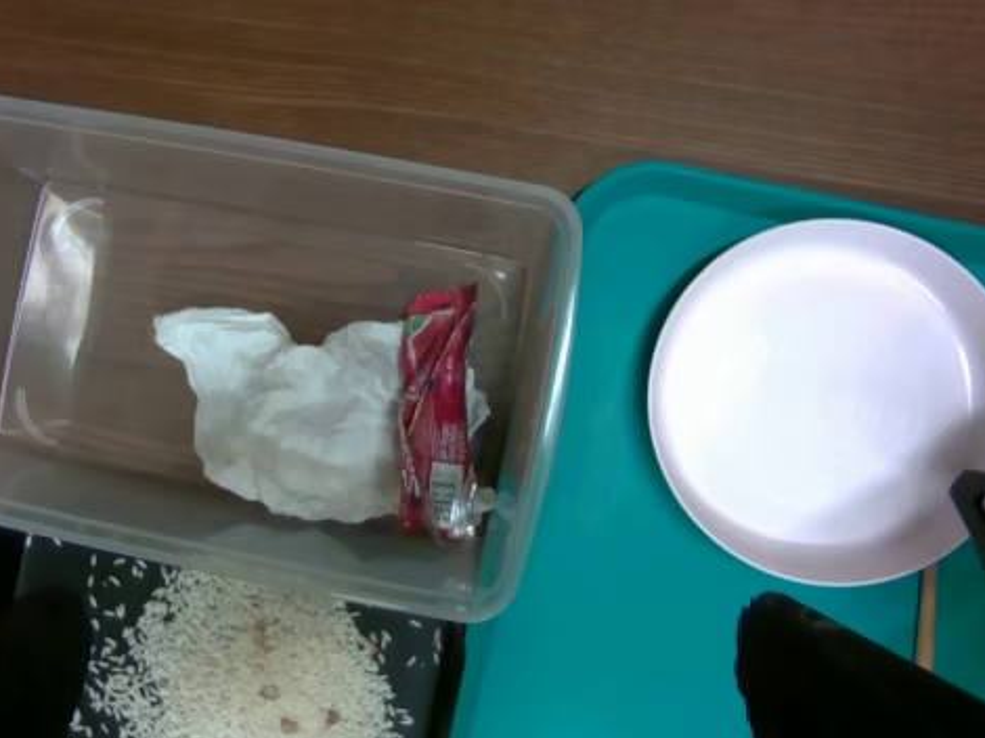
- How long is the red wrapper at (441,313)?
Options: 13 centimetres | 21 centimetres
- 13 centimetres
